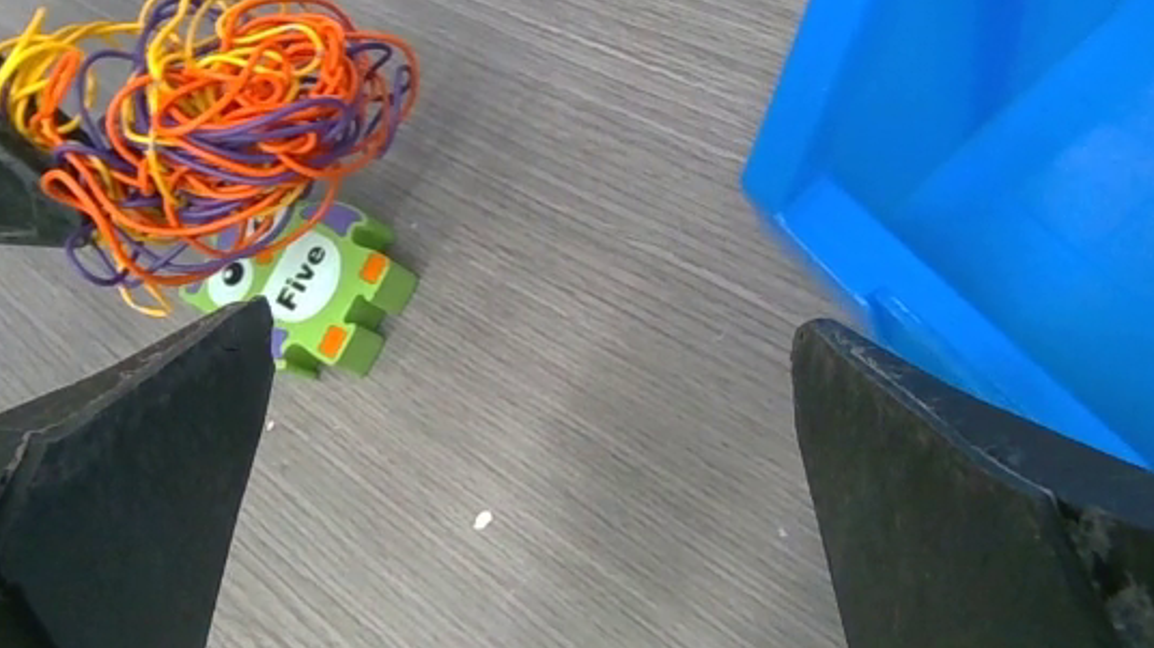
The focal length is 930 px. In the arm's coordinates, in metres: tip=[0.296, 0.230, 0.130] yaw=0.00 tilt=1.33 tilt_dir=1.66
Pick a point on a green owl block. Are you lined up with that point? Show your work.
Green owl block: pixel (334, 287)
Going straight down, the gripper lands at: (683, 459)
Gap right in the picture ≈ -0.099 m
Gap up in the picture ≈ 0.054 m
Picture right, in the arm's axes = (cos(yaw), sin(yaw)) = (cos(0.00), sin(0.00)) = (1.000, 0.000)
Picture up, in the arm's axes = (-sin(yaw), cos(yaw)) = (0.000, 1.000)
Move = gap right × picture right + gap up × picture up = -0.099 × (1.000, 0.000) + 0.054 × (0.000, 1.000) = (-0.099, 0.054) m
New position = tip + move = (0.296, 0.230) + (-0.099, 0.054) = (0.197, 0.284) m
Length of the move = √((-0.099)² + 0.054²) = 0.113 m
Lined up (within 0.02 m)? 0.113 ≥ 0.02, so no
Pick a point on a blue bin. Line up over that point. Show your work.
Blue bin: pixel (1101, 160)
Going straight down, the gripper lands at: (683, 459)
Gap right in the picture ≈ 0.114 m
Gap up in the picture ≈ 0.066 m
Picture right, in the arm's axes = (cos(yaw), sin(yaw)) = (cos(0.00), sin(0.00)) = (1.000, 0.000)
Picture up, in the arm's axes = (-sin(yaw), cos(yaw)) = (0.000, 1.000)
Move = gap right × picture right + gap up × picture up = 0.114 × (1.000, 0.000) + 0.066 × (0.000, 1.000) = (0.114, 0.066) m
New position = tip + move = (0.296, 0.230) + (0.114, 0.066) = (0.410, 0.296) m
Length of the move = √(0.114² + 0.066²) = 0.132 m
Lined up to begin with (within 0.02 m)? 0.132 ≥ 0.02, so no
